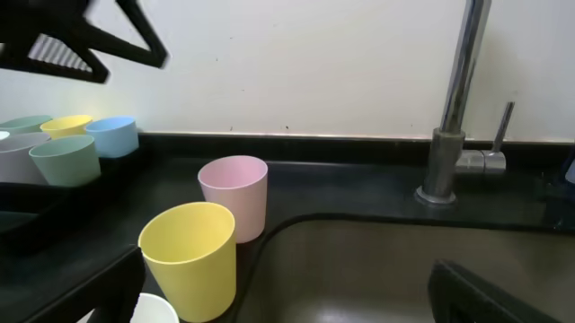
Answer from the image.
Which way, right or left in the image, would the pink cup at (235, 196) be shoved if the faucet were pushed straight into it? left
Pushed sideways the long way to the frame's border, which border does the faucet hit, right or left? left
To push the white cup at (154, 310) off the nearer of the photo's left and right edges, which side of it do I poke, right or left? right
